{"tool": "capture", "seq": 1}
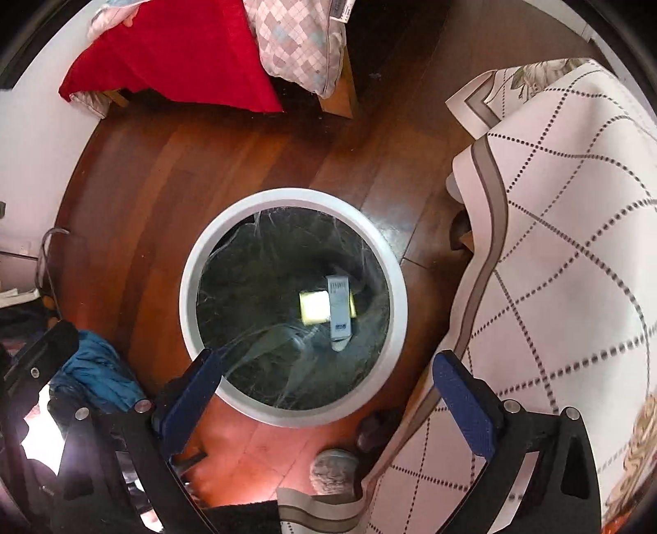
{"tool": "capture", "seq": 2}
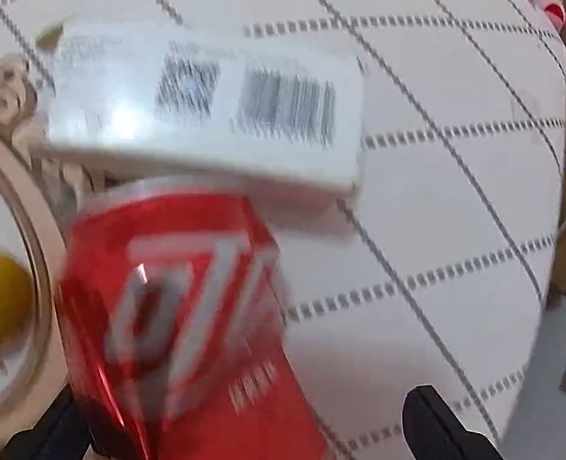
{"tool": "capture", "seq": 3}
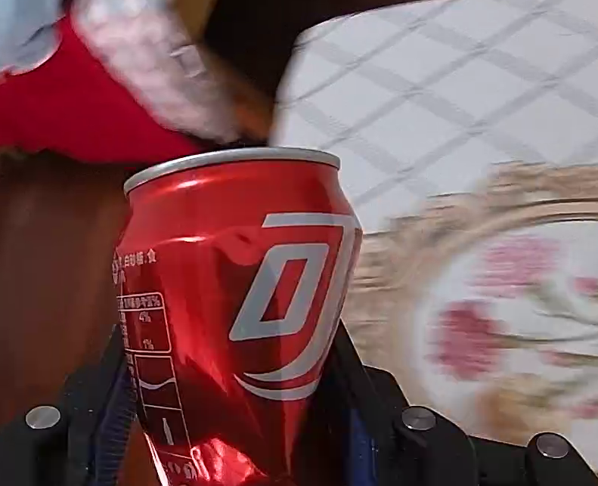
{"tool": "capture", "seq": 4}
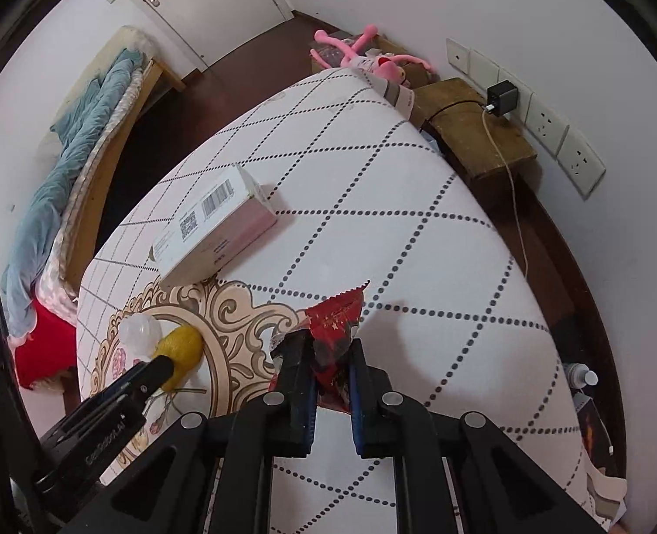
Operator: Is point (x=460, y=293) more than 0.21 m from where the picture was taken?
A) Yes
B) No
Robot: B
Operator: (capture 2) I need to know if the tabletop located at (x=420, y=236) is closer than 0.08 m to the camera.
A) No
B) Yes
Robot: A
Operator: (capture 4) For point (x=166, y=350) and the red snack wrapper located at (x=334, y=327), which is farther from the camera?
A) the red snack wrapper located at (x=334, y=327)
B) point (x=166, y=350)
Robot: B
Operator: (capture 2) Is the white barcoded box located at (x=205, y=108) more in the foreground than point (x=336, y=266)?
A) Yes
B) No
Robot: A
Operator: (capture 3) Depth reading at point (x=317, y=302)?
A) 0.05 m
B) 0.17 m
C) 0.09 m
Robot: C
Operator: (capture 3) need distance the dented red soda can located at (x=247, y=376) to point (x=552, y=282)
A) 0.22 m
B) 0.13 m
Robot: A
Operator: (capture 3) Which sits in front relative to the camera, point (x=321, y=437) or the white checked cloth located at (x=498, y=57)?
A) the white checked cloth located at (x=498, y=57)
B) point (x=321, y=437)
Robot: B
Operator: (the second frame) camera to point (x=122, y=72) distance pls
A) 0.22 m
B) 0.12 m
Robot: B
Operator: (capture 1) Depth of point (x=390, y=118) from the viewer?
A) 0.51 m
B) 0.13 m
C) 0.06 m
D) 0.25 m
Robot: A
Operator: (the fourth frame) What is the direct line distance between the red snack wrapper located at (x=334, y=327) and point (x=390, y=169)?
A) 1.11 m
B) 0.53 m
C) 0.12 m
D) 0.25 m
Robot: C
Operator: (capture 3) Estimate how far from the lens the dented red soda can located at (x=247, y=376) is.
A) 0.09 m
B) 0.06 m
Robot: A
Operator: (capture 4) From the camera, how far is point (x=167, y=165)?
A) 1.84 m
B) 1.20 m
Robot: B
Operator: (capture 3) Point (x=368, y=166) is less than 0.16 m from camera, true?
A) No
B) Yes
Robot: A
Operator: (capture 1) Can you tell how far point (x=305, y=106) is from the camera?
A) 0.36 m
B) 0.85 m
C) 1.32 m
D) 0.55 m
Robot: D
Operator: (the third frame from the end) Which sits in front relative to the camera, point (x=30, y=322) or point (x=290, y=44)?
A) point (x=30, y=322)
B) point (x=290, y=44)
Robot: A
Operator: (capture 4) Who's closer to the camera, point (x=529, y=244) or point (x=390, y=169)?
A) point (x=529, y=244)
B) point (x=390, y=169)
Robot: B
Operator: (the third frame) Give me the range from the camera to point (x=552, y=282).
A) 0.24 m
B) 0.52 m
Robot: A
